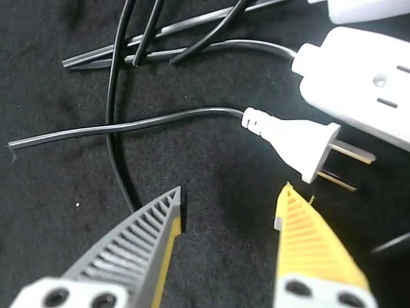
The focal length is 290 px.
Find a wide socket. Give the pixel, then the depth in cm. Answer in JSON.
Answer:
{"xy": [362, 63], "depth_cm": 10.2}

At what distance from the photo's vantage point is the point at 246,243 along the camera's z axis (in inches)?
5.27

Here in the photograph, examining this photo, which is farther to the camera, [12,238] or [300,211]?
[12,238]

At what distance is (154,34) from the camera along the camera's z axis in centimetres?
15.4

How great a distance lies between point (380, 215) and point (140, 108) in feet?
0.398

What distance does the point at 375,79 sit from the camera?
3.94 inches

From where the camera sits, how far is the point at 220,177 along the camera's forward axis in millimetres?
139

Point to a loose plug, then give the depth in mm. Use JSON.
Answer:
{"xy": [288, 138], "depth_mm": 116}

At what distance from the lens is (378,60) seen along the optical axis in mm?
100

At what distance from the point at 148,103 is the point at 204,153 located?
0.041 m

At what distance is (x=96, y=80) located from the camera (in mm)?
167

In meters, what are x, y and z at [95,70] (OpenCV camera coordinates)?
(-0.059, -0.046, 0.167)

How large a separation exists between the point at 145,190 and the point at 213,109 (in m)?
0.055

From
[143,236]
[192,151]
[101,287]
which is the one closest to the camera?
[101,287]

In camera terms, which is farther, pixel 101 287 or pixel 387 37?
pixel 387 37

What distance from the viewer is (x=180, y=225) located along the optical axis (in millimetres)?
114

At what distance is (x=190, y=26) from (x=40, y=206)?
5.41 inches

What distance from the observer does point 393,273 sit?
11.3 cm

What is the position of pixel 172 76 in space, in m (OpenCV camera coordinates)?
(-0.013, -0.038, 0.150)
